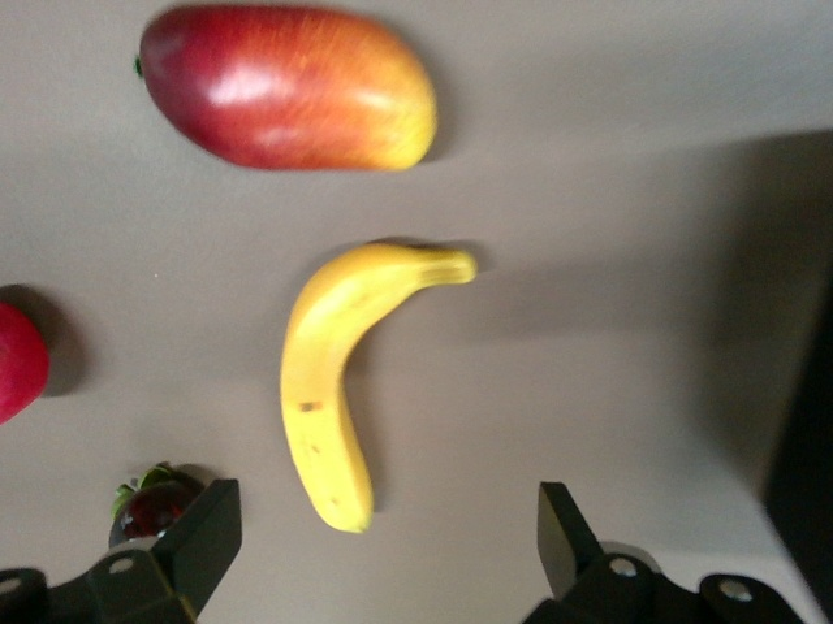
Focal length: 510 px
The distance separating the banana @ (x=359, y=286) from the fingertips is 0.11 metres.
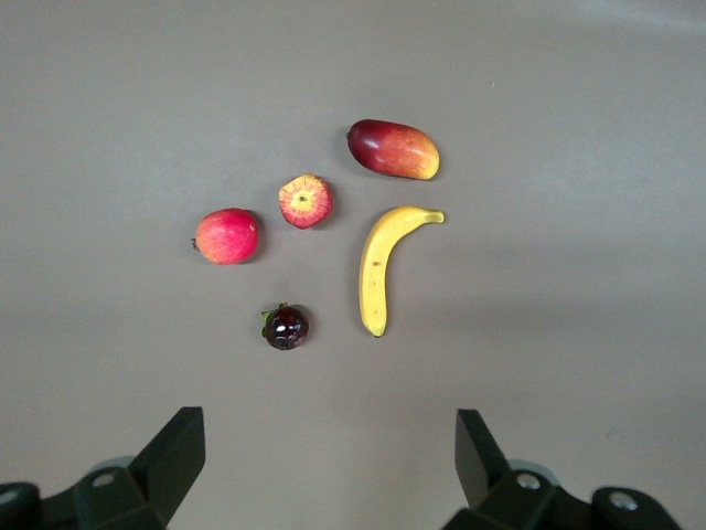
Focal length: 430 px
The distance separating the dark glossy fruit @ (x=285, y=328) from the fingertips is 0.42 metres.
